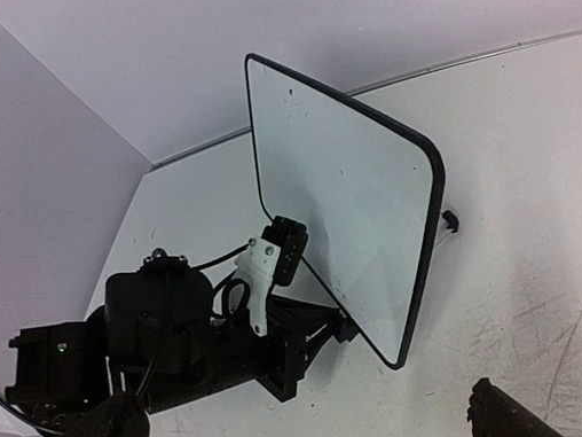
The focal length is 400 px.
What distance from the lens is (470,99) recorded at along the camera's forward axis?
1.529 feet

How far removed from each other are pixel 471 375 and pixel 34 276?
0.755 meters

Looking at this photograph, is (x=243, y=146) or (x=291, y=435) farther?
(x=243, y=146)

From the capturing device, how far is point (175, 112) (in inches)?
30.99

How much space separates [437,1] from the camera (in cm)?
47.9

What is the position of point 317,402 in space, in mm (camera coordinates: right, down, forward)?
(26, 181, 361)

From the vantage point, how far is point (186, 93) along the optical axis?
738 millimetres

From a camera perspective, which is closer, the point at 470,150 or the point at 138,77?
the point at 470,150

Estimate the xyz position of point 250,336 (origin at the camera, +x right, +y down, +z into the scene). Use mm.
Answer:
(-33, 94, 304)

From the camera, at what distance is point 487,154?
408 millimetres

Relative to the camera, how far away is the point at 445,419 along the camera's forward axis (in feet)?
0.937

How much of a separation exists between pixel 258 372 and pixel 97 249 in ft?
2.077

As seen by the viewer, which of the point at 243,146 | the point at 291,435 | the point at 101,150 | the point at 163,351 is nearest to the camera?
the point at 163,351

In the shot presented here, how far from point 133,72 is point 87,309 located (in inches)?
19.48

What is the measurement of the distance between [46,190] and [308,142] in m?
0.643

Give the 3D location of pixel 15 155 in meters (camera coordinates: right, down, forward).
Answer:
(-0.558, -0.127, 0.660)

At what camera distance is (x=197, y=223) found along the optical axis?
65.7 centimetres

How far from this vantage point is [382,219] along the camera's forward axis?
0.894ft

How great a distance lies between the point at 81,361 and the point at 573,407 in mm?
364

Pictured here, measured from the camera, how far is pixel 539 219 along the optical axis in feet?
1.087

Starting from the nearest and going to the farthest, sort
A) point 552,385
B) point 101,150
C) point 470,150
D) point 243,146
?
point 552,385 < point 470,150 < point 243,146 < point 101,150

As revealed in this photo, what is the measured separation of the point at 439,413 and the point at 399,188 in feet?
0.653

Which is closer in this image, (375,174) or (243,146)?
(375,174)
